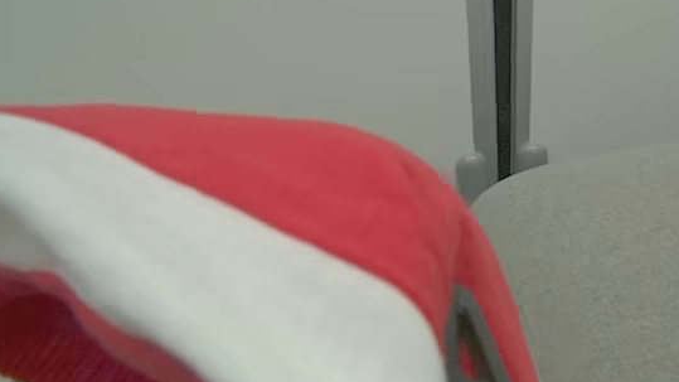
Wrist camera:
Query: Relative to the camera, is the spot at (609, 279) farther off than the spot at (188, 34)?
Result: Nope
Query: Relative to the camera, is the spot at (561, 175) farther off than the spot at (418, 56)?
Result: Nope
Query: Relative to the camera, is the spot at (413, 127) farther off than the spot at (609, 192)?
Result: Yep
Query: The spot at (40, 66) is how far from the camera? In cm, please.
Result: 69.9
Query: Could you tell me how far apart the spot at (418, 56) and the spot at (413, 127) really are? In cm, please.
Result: 8.5
